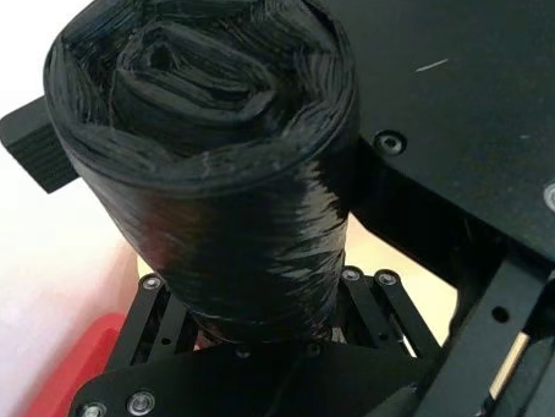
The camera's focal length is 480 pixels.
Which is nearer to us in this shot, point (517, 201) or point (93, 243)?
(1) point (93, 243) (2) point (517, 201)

(2) point (517, 201)

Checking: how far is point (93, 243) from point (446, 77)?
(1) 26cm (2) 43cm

(1) 26cm

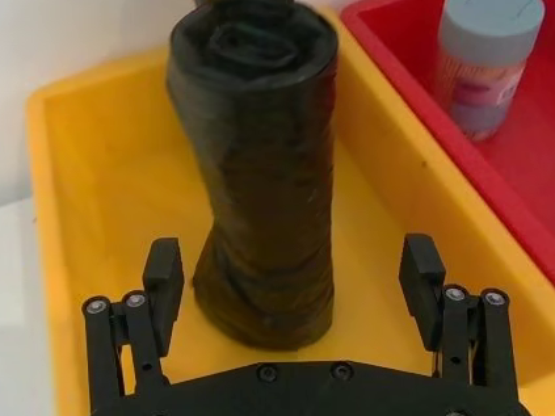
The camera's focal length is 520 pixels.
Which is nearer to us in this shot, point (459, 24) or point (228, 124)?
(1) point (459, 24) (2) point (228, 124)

(2) point (228, 124)

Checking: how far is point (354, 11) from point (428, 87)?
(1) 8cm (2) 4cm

(1) 8cm

